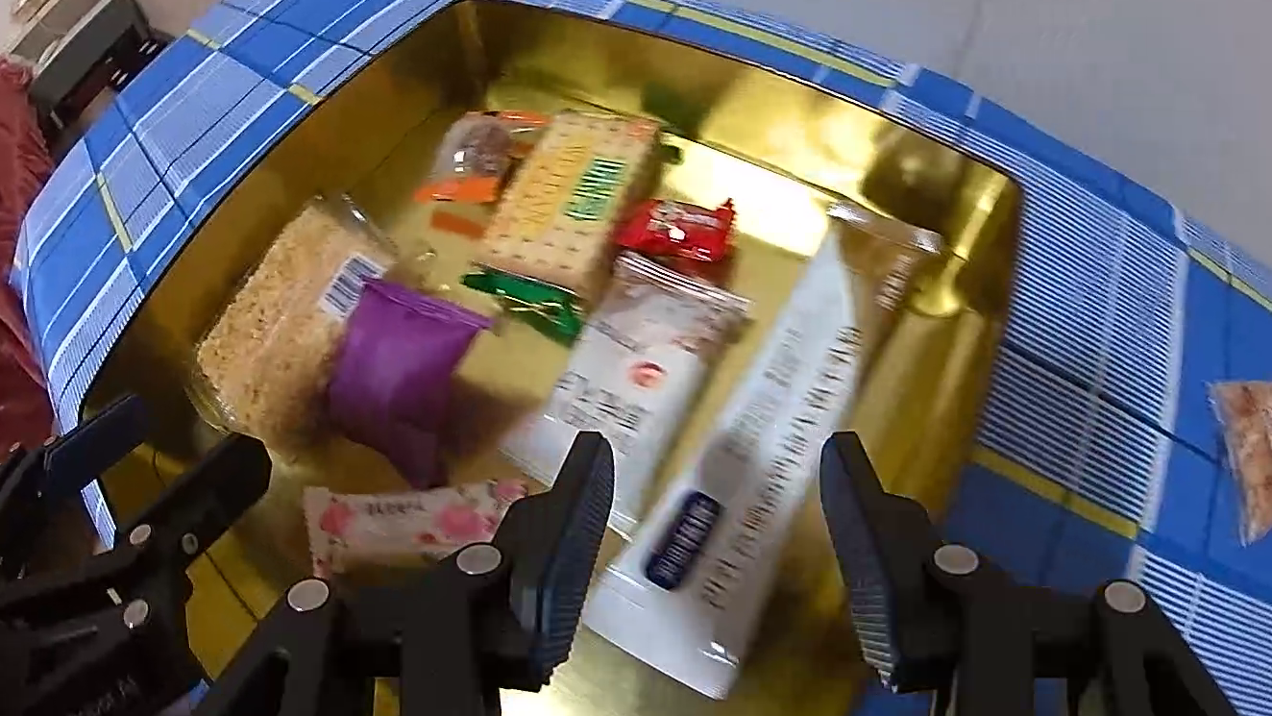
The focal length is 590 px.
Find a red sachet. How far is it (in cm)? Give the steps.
Pixel: (667, 227)
Opposite edges: (617, 230), (730, 231)
Span in pixels = √((730 − 617)² + (231 − 230)²) = 113 px
True span ≈ 4.2 cm
Depth = focal length × true span ÷ span in pixels = 590 × 4.2 ÷ 113 = 21.9 cm
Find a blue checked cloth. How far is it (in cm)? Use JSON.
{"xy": [1099, 474], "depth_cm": 18.0}
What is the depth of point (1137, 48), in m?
0.24
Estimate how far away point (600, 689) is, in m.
0.14
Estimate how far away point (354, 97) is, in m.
0.22
